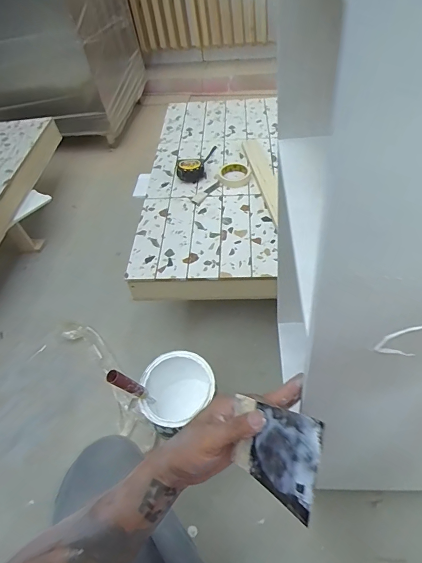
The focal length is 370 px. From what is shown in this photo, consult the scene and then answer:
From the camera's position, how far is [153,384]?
869 mm

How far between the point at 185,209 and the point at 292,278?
0.43m

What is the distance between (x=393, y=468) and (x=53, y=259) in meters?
1.28

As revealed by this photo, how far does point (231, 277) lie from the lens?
0.88 m

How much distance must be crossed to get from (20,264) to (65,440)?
0.67 meters

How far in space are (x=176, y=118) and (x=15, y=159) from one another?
0.73 meters

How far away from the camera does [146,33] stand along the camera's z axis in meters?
2.10

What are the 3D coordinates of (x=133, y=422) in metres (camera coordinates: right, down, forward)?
(-0.199, 0.363, 0.974)

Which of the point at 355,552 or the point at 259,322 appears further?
the point at 259,322

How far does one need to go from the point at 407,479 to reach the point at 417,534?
10.1 centimetres

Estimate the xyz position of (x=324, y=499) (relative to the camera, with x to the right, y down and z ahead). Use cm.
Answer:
(23.5, 45.0, 77.9)

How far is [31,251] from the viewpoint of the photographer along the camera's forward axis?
4.919 feet

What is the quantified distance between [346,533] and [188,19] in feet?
8.01

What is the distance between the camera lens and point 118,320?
3.858 ft

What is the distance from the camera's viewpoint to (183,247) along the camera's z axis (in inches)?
37.69

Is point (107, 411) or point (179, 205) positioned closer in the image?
point (179, 205)

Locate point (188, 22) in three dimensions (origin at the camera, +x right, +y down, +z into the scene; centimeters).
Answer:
(-12.7, -149.3, 210.7)

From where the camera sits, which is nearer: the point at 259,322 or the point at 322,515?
the point at 322,515

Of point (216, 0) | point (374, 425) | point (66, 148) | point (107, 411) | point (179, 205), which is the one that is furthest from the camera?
point (216, 0)

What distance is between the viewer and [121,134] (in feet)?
6.34

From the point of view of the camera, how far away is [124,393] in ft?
3.41

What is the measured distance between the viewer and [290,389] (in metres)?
0.43

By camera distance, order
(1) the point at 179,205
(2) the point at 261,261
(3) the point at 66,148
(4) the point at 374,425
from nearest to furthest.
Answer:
1. (4) the point at 374,425
2. (2) the point at 261,261
3. (1) the point at 179,205
4. (3) the point at 66,148
